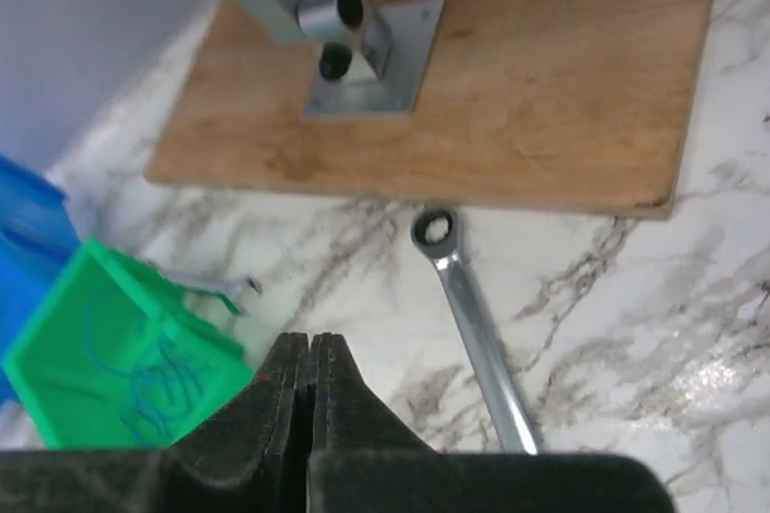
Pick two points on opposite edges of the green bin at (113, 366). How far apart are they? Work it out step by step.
Real size ≈ 14.6 cm
Edges: (42, 437), (184, 295)
Size in pixels = √((184 - 42)² + (437 - 295)²) = 201 px
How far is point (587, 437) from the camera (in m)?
0.291
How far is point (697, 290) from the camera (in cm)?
29.0
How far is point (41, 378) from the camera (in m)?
0.440
